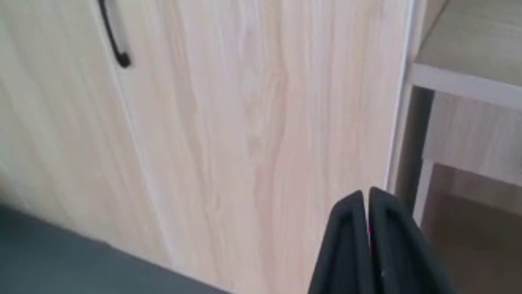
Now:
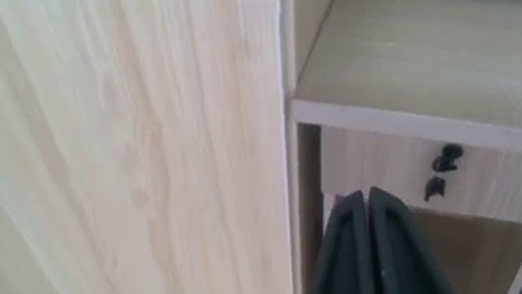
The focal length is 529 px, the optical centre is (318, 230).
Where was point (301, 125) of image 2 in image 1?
[416, 89]
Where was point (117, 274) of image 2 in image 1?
[217, 216]
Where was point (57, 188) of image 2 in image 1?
[183, 127]
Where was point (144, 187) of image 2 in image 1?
[260, 134]
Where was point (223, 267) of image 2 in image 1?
[315, 222]
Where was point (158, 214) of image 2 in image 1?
[267, 161]
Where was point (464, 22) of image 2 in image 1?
out of view
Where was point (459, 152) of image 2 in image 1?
out of view
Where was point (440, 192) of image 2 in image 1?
out of view
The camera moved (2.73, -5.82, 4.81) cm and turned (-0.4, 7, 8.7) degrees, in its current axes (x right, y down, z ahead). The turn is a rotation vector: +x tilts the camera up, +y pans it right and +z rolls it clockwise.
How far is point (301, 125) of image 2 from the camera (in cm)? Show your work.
Match in image 1: (416, 89)
Lens distortion: small
With the camera's turn undone = (416, 89) rotated by (0.4, -7, -8.7) degrees = (328, 79)
Parallax in y = 79 − 125 = -46 px
Pixels from centre = 79 − 230 = -151 px
Depth = (focal length × move down − pixels from centre × move ahead) ÷ parallax = (529 × (-5.82) − (-151) × 4.81) ÷ (-46) = (-3078.78 − (-726.31)) ÷ (-46) = -2352.47 ÷ (-46) = 51.1 cm
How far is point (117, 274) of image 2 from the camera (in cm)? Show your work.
Match in image 1: (217, 216)
Lens distortion: small
With the camera's turn undone = (217, 216) rotated by (0.4, -7, -8.7) degrees = (147, 233)
Parallax in y = 233 − 274 = -41 px
Pixels from centre = 233 − 230 = 3 px
Depth = (focal length × move down − pixels from centre × move ahead) ÷ parallax = (529 × (-5.82) − 3 × 4.81) ÷ (-41) = (-3078.78 − 14.43) ÷ (-41) = -3093.21 ÷ (-41) = 75.4 cm
